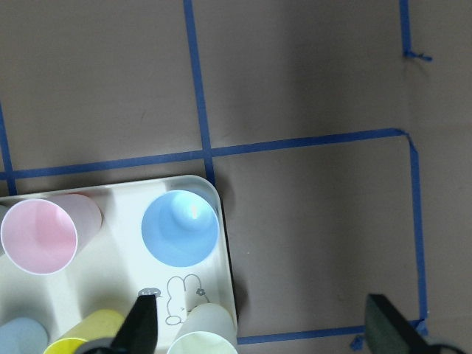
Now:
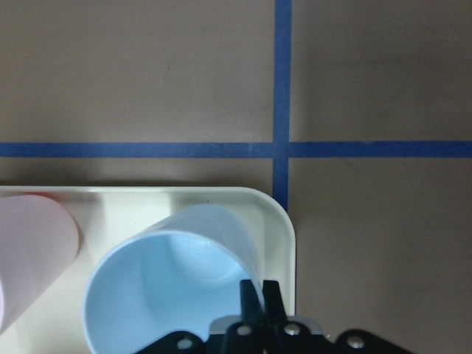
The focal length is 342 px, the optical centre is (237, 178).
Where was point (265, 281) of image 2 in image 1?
on the gripper
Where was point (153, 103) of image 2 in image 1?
[135, 136]
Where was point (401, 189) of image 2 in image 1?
[272, 166]
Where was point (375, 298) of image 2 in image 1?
[269, 227]
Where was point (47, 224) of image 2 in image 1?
[87, 206]
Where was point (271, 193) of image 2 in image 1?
[205, 177]
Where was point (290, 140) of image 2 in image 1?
[211, 147]
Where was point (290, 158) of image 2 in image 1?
[213, 157]
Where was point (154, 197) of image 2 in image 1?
[142, 187]
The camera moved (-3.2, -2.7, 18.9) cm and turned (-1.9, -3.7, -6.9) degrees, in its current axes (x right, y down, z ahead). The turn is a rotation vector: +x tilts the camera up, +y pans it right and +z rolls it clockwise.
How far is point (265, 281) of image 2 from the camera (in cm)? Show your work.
In image 1: it moves with the camera, so can't triangulate
Depth by eye ≈ 15.6 cm
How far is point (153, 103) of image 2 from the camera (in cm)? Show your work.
In image 1: (135, 136)
Lens distortion: small
With the camera's turn undone = (135, 136) rotated by (1.9, 3.7, 6.9) degrees = (164, 115)
Parallax in y = 115 − 103 = 12 px
Pixels from centre = 115 − 178 = -63 px
Depth = (focal length × move down − pixels from centre × move ahead) ÷ parallax = (342 × (-2.7) − (-63) × 18.9) ÷ 12 = (-923.4 − (-1190.7)) ÷ 12 = 267.3 ÷ 12 = 22.3 cm
